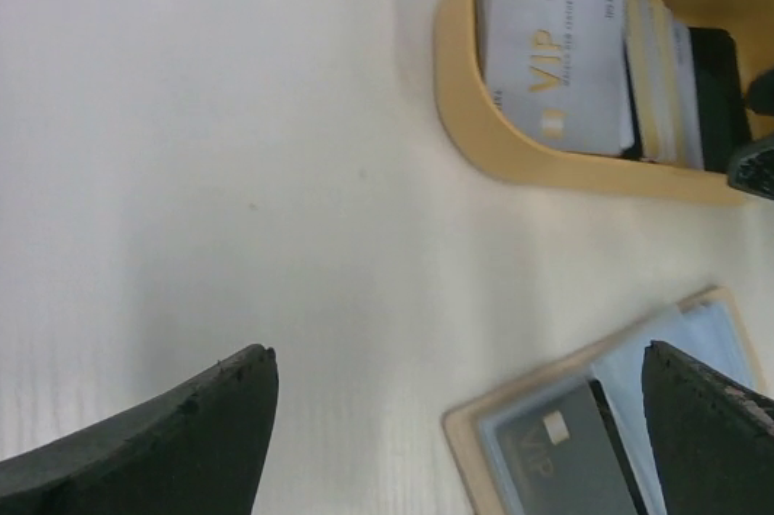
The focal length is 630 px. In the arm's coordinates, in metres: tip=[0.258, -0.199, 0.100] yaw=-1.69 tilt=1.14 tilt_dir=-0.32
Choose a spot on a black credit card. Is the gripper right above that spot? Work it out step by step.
Black credit card: pixel (569, 467)
Where the gripper would land: (360, 380)
Gap right in the picture ~ 0.084 m
Gap up in the picture ~ -0.033 m
Picture right, in the arm's axes = (cos(yaw), sin(yaw)) = (cos(-1.69), sin(-1.69)) = (-0.119, -0.993)
Picture up, in the arm's axes = (-sin(yaw), cos(yaw)) = (0.993, -0.119)
Move = gap right * picture right + gap up * picture up = 0.084 * (-0.119, -0.993) + (-0.033) * (0.993, -0.119) = (-0.043, -0.079) m
Target = tip + move = (0.258, -0.199) + (-0.043, -0.079) = (0.215, -0.278) m
Length of the move = sqrt((-0.043)**2 + (-0.079)**2) = 0.090 m
Lined up (within 0.02 m)? 0.090 >= 0.02, so no
